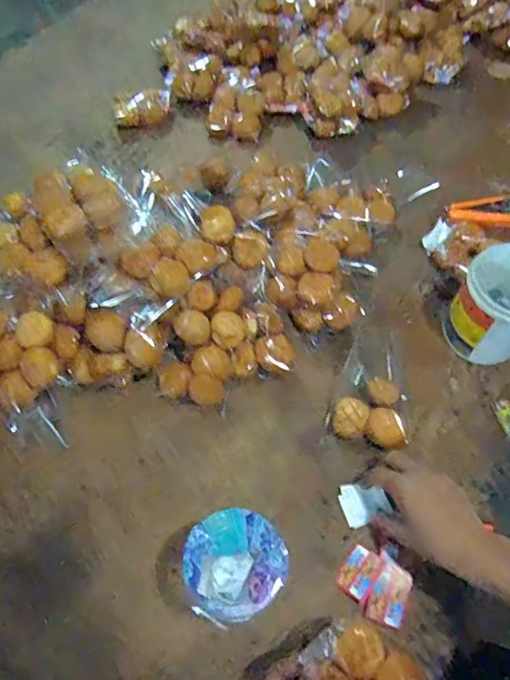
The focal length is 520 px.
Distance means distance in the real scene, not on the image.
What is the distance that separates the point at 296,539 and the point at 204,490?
12.6 centimetres

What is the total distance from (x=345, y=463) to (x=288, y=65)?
2.593ft

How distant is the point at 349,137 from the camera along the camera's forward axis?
933mm

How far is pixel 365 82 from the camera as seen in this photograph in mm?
954

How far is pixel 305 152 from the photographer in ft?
3.094

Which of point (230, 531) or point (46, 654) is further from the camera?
point (46, 654)

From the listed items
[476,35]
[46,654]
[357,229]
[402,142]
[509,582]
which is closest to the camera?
[509,582]

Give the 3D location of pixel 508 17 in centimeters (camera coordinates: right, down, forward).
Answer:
(51.6, -65.5, 106.0)

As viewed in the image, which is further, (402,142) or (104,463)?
(402,142)

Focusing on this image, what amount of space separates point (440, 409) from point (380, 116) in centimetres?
57.3

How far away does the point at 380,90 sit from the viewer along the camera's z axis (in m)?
0.957

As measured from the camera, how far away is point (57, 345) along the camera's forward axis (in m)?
0.637

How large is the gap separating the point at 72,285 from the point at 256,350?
0.246m

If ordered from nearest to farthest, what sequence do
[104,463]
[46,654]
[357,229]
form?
[46,654] < [104,463] < [357,229]

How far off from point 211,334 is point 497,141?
654 mm

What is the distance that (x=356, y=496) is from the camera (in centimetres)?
63.0

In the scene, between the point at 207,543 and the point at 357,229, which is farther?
the point at 357,229

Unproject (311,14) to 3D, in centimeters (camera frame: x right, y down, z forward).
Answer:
(11.7, -67.6, 108.1)

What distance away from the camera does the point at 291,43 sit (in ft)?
3.468

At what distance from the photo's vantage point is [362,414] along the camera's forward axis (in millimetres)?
645

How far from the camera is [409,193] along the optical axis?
852 millimetres

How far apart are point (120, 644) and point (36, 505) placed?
18.5 centimetres

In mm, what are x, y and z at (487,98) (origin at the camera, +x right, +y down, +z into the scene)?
(438, -454, 980)
